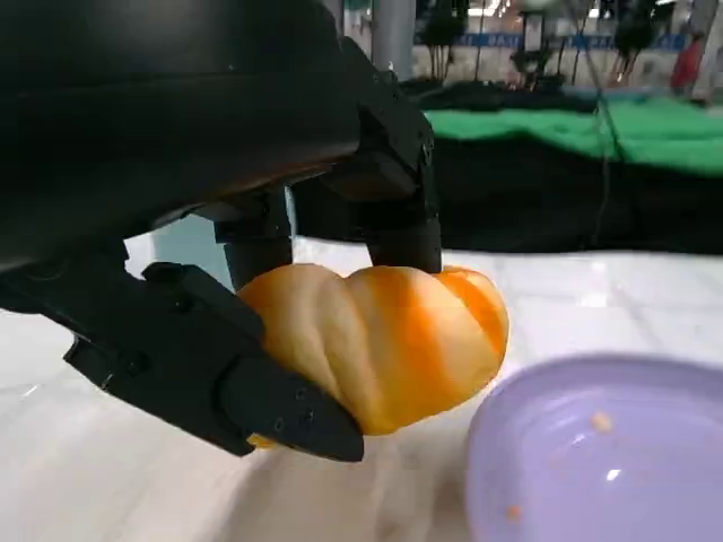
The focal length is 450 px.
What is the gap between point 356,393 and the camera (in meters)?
0.116

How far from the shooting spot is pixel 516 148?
1.951 feet

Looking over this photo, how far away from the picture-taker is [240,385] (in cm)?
9.2

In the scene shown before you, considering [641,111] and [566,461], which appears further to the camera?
[641,111]

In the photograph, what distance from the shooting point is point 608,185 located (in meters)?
0.593

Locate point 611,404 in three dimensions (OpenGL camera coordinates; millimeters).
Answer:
(123, -67, -223)

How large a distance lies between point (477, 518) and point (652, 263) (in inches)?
14.56

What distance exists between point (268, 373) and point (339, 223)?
1.698 ft

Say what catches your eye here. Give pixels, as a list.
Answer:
- bread [379,340]

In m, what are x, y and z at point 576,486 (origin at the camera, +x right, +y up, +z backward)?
(0.087, -0.089, -0.183)

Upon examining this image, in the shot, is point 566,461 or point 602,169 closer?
point 566,461

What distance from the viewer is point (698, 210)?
58.6cm

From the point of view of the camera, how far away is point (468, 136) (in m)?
0.596

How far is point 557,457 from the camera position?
0.196 m

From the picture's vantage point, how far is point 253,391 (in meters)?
0.095

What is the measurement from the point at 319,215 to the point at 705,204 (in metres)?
0.514

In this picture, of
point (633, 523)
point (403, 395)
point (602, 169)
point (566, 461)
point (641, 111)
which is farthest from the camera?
point (641, 111)

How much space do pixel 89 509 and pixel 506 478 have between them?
0.170 m
